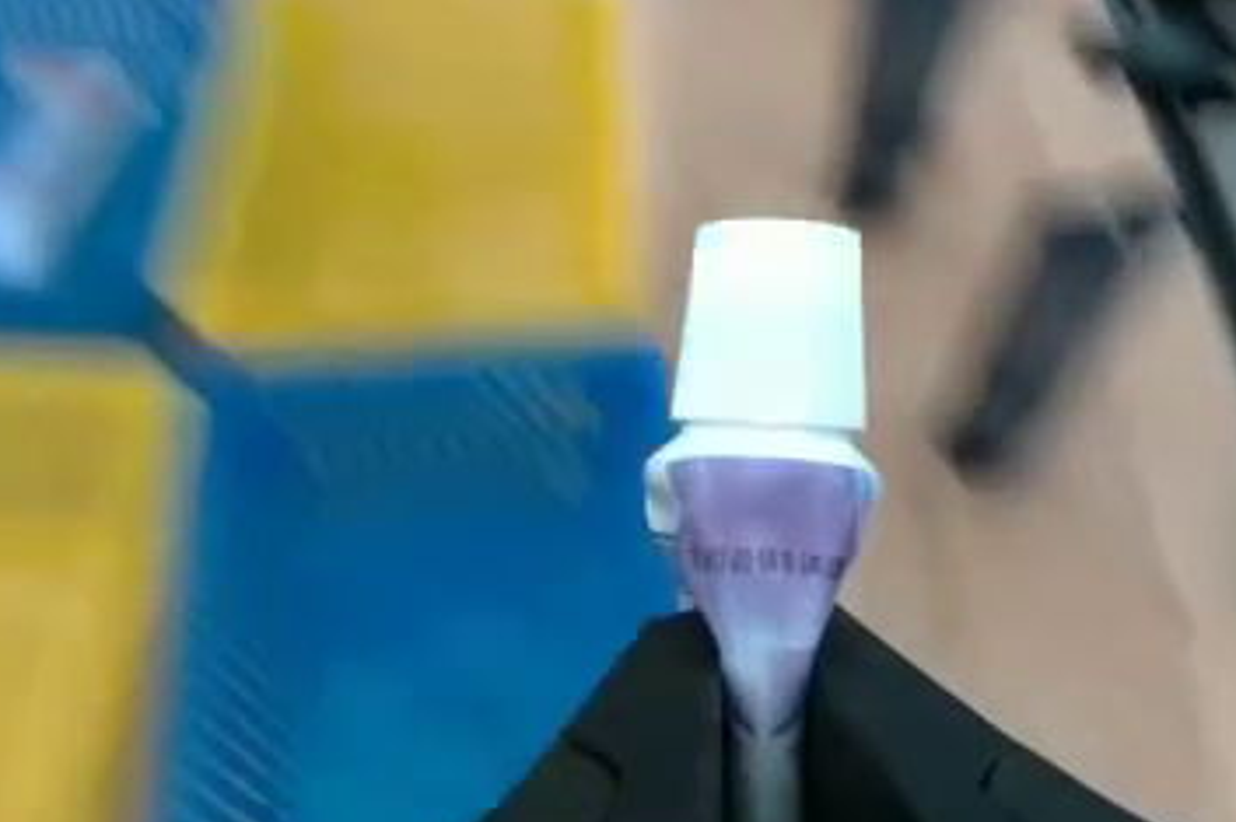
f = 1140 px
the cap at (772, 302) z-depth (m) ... 0.101
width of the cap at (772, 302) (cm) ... 1.6
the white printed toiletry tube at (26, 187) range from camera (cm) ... 36.0
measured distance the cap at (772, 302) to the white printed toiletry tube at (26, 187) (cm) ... 34.0
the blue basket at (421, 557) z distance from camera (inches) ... 12.2
